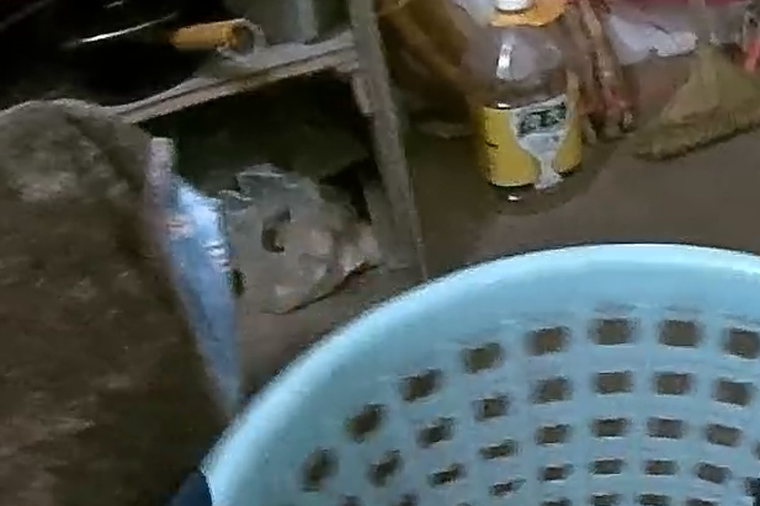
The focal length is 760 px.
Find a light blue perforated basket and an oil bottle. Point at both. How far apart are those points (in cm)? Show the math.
Light blue perforated basket: at (541, 435), depth: about 29.0 cm
Oil bottle: at (527, 95), depth: about 105.6 cm
Offset across the image: about 30.1 cm
Depth offset = 105.6 - 29.0 = 76.6 cm
Straight-line distance = sqrt(offset across the image^2 + depth offset^2) = sqrt(30.1^2 + 76.6^2) = 82.3 cm
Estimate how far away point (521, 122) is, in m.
1.052
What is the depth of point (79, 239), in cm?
32.7
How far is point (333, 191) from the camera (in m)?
1.046
